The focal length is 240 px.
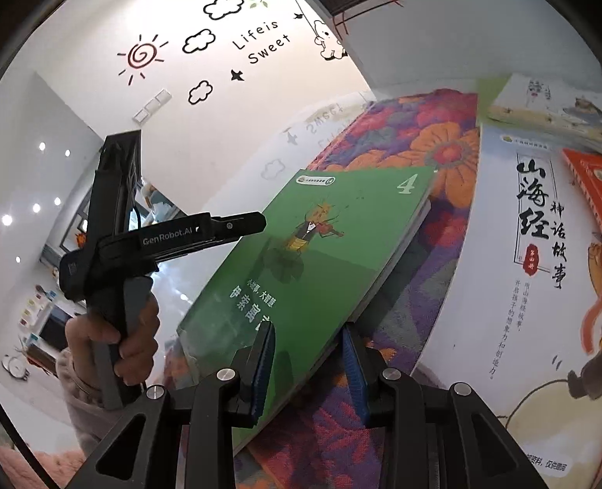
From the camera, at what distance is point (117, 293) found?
141 millimetres

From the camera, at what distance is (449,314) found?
0.300 ft

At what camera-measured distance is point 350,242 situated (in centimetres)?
14.6

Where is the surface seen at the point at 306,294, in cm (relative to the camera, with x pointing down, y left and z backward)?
(3.0, -0.3, -14.1)

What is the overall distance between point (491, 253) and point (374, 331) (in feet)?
0.25

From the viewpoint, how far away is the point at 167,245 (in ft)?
0.43

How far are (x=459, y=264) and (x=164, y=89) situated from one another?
5.187 feet

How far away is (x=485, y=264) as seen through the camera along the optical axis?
93 millimetres

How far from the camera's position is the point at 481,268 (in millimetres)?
94

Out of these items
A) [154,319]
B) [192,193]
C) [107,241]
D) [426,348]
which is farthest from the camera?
[192,193]

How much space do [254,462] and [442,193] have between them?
0.703 feet

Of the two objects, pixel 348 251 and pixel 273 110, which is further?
pixel 273 110

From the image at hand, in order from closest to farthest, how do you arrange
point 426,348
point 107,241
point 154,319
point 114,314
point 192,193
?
point 426,348 < point 107,241 < point 114,314 < point 154,319 < point 192,193

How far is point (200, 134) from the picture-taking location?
122.9 cm

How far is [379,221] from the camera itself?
0.14 meters

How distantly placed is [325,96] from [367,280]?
6.055ft

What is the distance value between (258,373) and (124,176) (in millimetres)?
158

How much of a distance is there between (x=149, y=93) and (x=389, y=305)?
1572 mm

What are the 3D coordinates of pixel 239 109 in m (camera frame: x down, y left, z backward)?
(-0.856, 0.380, -1.299)

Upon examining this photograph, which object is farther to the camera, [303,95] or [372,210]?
[303,95]

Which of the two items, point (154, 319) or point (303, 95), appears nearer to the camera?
point (154, 319)

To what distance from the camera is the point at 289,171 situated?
35.3cm

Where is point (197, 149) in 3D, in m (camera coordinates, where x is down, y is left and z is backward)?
(-0.575, 0.607, -1.247)
